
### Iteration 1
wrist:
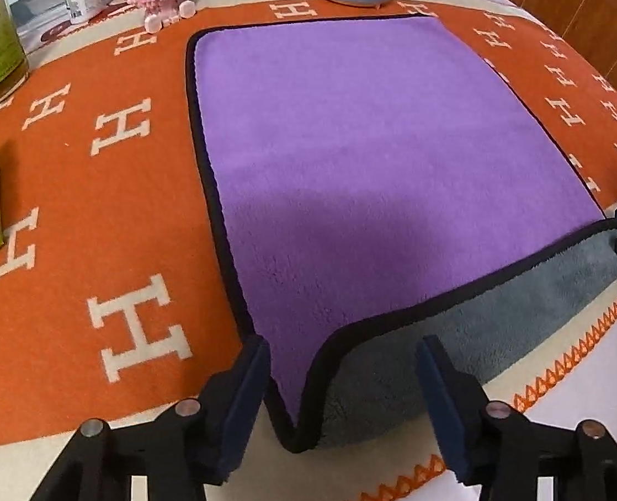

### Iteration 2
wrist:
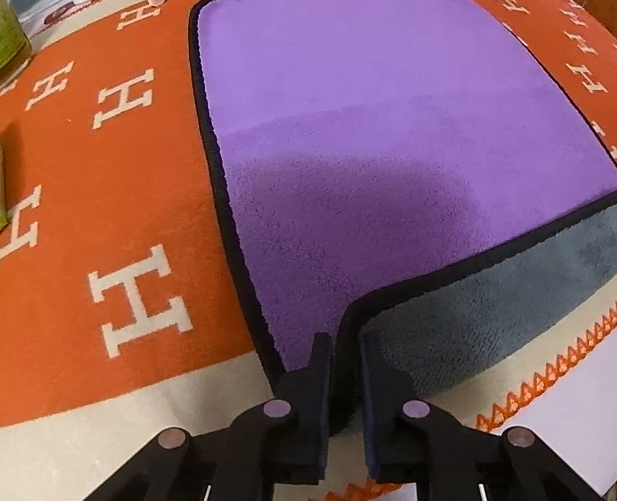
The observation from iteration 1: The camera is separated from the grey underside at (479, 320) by fifteen centimetres.
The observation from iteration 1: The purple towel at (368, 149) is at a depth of twenty centimetres.
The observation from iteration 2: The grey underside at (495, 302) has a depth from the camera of fourteen centimetres.
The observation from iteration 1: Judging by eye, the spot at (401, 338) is fourteen centimetres from the camera.
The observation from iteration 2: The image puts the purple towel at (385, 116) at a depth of eighteen centimetres.
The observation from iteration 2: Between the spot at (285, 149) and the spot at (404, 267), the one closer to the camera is the spot at (404, 267).
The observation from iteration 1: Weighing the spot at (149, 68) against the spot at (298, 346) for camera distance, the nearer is the spot at (298, 346).
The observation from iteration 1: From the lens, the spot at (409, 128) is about twenty-two centimetres away.
